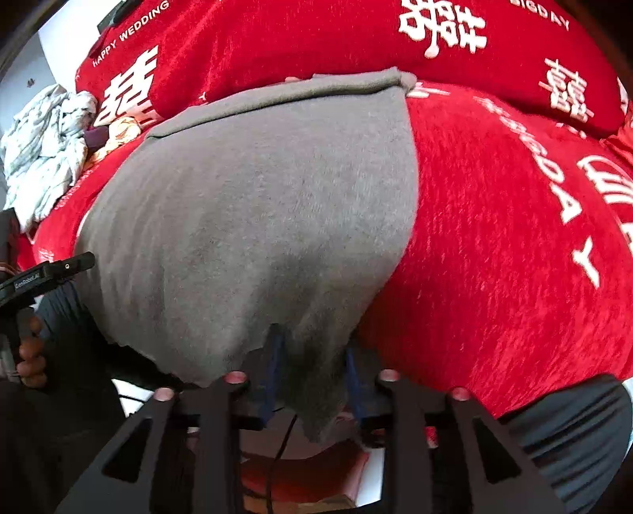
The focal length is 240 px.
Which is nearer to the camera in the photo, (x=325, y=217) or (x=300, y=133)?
(x=325, y=217)

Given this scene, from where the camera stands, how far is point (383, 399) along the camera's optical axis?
7.0 centimetres

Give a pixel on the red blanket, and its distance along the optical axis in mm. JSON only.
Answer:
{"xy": [514, 237], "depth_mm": 101}

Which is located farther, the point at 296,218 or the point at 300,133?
the point at 300,133

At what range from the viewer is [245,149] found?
18.3 centimetres

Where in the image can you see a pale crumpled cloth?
[44,150]

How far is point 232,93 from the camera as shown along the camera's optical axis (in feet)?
1.53

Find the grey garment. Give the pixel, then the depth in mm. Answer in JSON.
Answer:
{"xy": [257, 222], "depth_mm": 142}

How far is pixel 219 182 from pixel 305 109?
0.386 feet

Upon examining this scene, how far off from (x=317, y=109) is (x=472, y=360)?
0.24m

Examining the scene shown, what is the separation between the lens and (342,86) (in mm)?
207

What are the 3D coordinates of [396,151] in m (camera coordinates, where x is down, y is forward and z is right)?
(-0.079, 0.142, 0.058)

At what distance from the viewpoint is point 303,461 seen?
11.72 inches

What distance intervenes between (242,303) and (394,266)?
8.3 cm

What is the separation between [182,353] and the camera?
15.0 centimetres

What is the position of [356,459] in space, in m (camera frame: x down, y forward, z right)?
(0.360, 0.355, 0.087)

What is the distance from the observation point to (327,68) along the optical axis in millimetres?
376

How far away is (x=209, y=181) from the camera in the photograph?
174mm

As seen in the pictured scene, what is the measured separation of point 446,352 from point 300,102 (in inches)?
10.48

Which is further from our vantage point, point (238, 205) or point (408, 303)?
point (238, 205)
